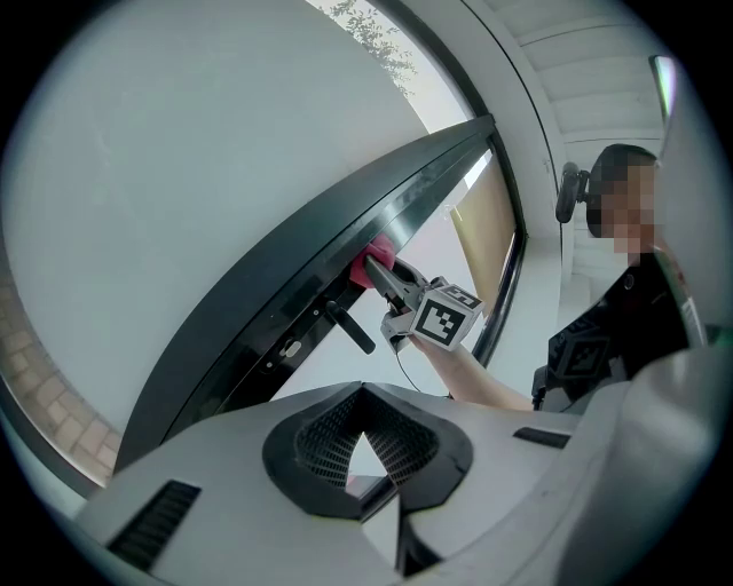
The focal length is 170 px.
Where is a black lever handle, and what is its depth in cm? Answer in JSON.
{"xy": [347, 325], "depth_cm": 27.3}
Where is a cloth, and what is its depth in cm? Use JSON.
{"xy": [384, 246], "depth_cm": 30.7}
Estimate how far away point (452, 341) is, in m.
0.23
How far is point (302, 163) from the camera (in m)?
0.27
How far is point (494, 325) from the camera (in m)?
0.79
